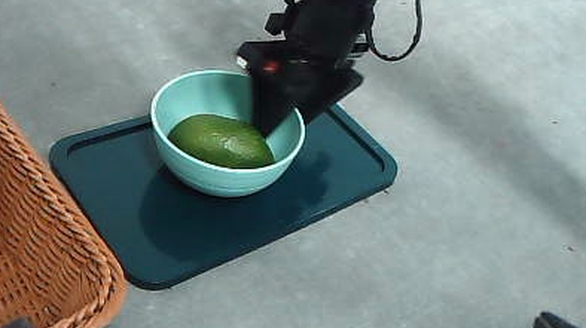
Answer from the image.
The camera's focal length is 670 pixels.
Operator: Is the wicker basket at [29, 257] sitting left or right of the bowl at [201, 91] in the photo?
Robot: left
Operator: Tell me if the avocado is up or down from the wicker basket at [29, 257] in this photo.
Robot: up
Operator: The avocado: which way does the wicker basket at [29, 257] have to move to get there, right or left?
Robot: right
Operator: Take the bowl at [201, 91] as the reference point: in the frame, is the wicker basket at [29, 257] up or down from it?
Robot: down
